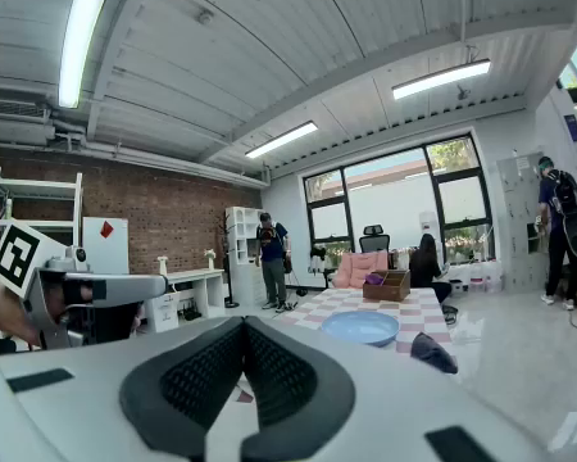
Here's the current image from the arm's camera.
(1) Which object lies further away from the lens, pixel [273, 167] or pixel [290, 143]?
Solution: pixel [273, 167]
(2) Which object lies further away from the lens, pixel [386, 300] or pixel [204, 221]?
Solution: pixel [204, 221]
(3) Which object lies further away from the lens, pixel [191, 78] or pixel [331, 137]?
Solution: pixel [331, 137]
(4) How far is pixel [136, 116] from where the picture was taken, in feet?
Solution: 5.9 feet
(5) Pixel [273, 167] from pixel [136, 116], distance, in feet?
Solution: 10.5 feet
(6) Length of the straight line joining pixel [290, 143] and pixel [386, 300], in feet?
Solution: 10.8 feet
